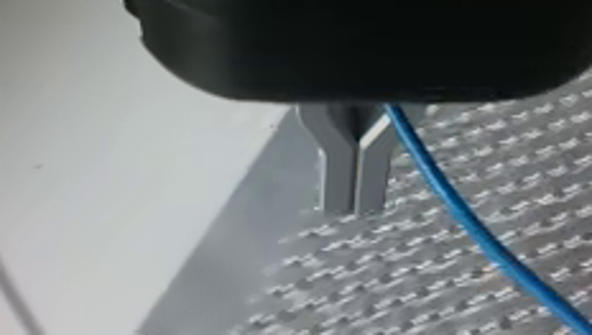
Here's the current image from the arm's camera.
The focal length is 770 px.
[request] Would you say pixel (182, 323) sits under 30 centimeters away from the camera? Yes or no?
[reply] no
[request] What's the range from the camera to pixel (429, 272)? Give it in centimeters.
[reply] 38.8
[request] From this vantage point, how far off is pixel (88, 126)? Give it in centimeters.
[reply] 51.9
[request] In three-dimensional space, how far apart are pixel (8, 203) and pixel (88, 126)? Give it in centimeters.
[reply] 7.2
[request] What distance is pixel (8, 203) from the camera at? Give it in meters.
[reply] 0.489
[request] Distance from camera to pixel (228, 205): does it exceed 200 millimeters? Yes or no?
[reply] yes
